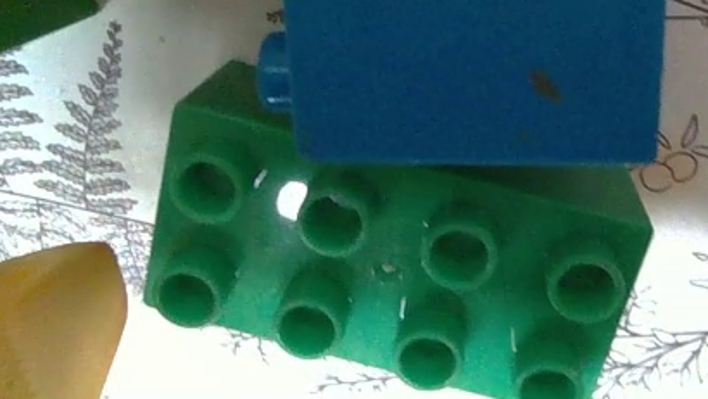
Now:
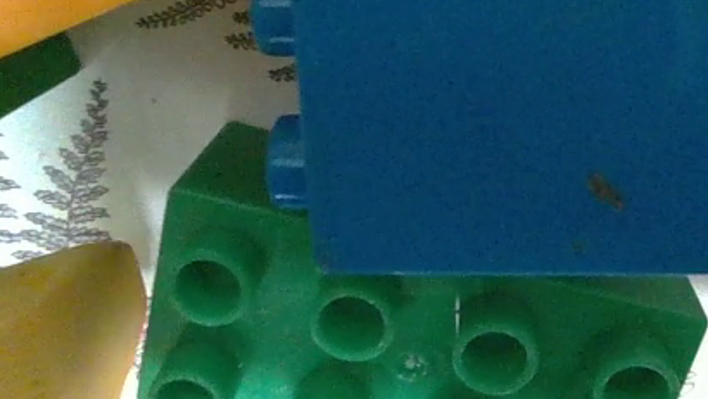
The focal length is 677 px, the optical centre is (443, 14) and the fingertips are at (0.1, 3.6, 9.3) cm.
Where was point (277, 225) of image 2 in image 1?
[268, 137]
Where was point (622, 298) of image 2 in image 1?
[574, 207]
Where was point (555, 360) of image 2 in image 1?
[514, 261]
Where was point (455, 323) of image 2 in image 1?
[424, 228]
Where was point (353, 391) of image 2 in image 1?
[335, 292]
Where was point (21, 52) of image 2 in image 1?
out of view
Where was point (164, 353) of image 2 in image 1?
[169, 253]
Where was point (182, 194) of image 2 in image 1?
[185, 109]
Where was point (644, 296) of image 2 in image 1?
[594, 205]
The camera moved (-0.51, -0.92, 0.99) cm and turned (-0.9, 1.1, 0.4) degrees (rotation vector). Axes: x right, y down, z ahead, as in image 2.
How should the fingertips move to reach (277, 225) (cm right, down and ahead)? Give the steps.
Same point in image 1: (268, 137)
Lens distortion: small
Without the rotation = (268, 137) rotated by (0.9, -1.1, -0.4) degrees = (255, 128)
Disparity in y = 128 - 225 = -97 px
Pixels from centre = 128 - 14 = 114 px
Depth = (focal length · move down - pixels from centre · move ahead) / disparity = (677 · (-0.92) - 114 · 0.99) / (-97) = (-622.84 - 112.86) / (-97) = -735.7 / (-97) = 7.6 cm
Right of the camera = (x - centre x) · depth / focal length = (277 - 443) · 7.6 / 677 = -1.9 cm
Down from the camera = (y - centre y) · depth / focal length = (225 - 14) · 7.6 / 677 = 2.4 cm
From the fingertips = (right, down, depth) - fingertips = (-1.9, 2.4, 7.6) - (0.1, 3.6, 9.3) = (-2.0, -1.2, -1.7) cm
Is that point where the fingertips would close? no
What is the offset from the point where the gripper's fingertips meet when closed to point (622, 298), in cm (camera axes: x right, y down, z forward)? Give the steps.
Same point in image 1: (574, 207)
Lens distortion: small
Without the rotation = (574, 207) rotated by (0.9, -1.1, -0.4) degrees = (561, 194)
Disparity in y = 194 - 298 = -104 px
Pixels from centre = 194 - 14 = 180 px
Depth = (focal length · move down - pixels from centre · move ahead) / disparity = (677 · (-0.92) - 180 · 0.99) / (-104) = (-622.84 - 178.2) / (-104) = -801.04 / (-104) = 7.7 cm
Right of the camera = (x - centre x) · depth / focal length = (622 - 443) · 7.7 / 677 = 2.0 cm
Down from the camera = (y - centre y) · depth / focal length = (298 - 14) · 7.7 / 677 = 3.2 cm
From the fingertips = (right, down, depth) - fingertips = (2.0, 3.2, 7.7) - (0.1, 3.6, 9.3) = (1.9, -0.4, -1.6) cm
Is that point where the fingertips would close? yes
